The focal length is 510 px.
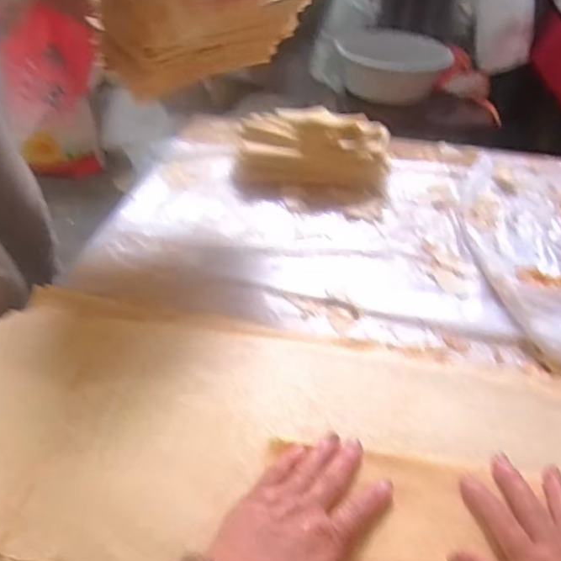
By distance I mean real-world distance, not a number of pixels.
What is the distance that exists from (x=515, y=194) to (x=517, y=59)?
2.863ft

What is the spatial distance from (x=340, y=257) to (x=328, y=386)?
31.7cm

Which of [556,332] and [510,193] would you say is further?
[510,193]

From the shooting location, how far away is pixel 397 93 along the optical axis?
5.314 feet

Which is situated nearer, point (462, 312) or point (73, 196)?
point (462, 312)

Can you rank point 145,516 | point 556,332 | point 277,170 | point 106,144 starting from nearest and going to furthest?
point 145,516 → point 556,332 → point 277,170 → point 106,144

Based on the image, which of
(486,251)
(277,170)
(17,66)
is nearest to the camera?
(486,251)

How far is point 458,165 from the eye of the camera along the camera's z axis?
3.421ft

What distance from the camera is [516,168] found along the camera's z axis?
3.365 feet

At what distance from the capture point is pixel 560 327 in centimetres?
64.4

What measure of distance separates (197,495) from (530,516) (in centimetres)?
27.3

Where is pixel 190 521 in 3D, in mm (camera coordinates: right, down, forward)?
(-74, 198, 403)

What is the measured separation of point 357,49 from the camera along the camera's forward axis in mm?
1595

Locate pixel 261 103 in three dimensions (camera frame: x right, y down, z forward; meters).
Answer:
(-0.086, -0.757, 2.246)

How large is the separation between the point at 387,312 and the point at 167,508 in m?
0.414

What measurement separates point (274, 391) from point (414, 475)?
150 mm

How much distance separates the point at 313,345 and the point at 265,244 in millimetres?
292

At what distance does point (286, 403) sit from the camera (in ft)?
1.621

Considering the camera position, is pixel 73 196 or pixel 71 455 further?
pixel 73 196

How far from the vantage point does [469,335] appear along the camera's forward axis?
678 millimetres

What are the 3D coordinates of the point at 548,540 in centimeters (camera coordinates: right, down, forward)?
(20.7, 20.1, 39.3)

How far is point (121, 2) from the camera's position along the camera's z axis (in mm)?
605

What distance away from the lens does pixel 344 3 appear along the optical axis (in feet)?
5.395
